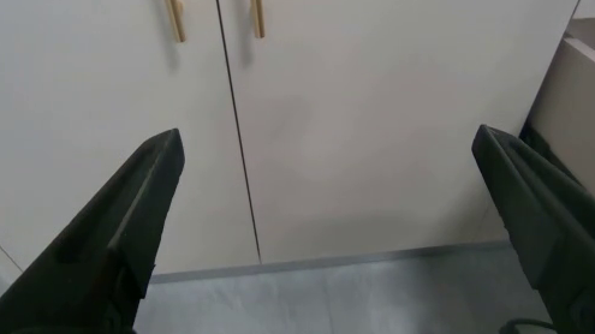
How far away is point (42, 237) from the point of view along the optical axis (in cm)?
57.7

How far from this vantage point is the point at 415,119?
519mm

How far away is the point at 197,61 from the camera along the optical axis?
421 millimetres

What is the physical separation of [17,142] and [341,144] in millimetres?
396

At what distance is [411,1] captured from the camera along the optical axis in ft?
1.335

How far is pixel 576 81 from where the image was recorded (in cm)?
47.6

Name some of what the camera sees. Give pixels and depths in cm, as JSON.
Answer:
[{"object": "cabinet doors", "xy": [375, 94], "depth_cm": 48.3}]

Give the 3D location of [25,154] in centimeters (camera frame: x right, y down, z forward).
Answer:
(-32.6, -1.5, 47.0)

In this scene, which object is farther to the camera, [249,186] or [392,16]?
[249,186]

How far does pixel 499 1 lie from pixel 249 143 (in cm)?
33.4

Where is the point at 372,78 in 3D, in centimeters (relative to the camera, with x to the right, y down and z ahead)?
(8.9, -10.6, 46.7)

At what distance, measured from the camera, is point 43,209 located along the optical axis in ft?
1.764

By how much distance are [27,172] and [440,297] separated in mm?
738

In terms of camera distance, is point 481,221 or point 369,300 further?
point 369,300

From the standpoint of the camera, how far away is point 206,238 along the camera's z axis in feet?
2.087

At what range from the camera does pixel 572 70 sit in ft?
1.575

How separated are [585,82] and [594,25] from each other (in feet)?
0.547

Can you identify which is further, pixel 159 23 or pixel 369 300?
pixel 369 300
